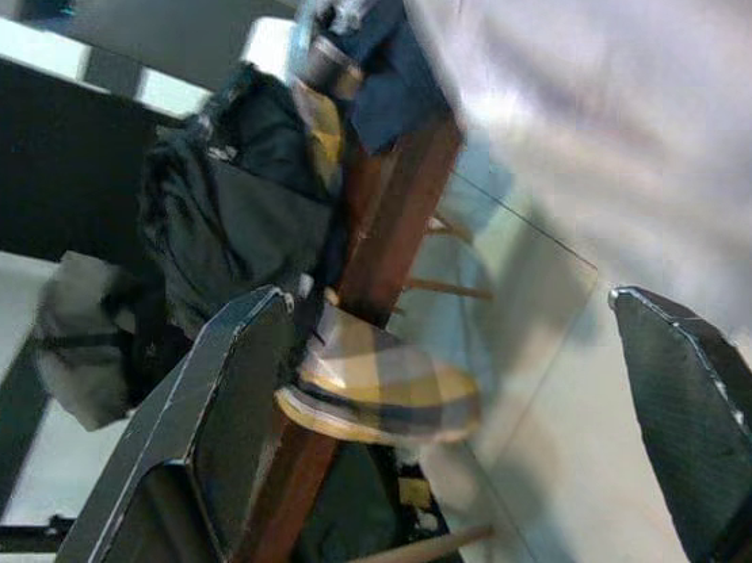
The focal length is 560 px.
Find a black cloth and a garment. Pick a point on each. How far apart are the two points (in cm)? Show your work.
Black cloth: pixel (235, 203), depth ≈ 59.9 cm
Garment: pixel (367, 387), depth ≈ 58.1 cm
Offset across the image ≈ 24.3 cm
Depth offset = 59.9 - 58.1 = 1.8 cm
Distance = √(offset across the image² + depth offset²) = √(24.3² + 1.8²) = 24.4 cm
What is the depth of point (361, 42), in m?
0.606
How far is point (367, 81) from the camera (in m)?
0.575
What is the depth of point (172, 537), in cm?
6.8
